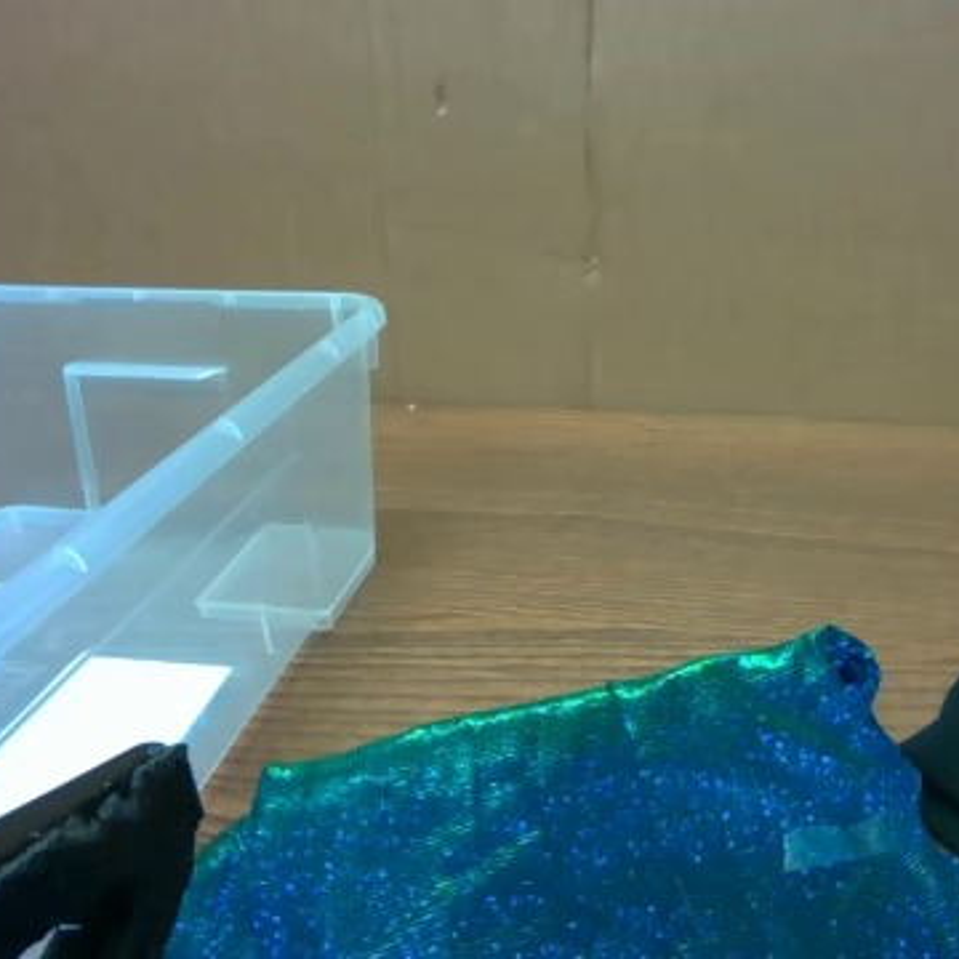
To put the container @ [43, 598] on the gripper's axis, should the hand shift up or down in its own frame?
down

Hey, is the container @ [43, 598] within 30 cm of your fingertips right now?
yes

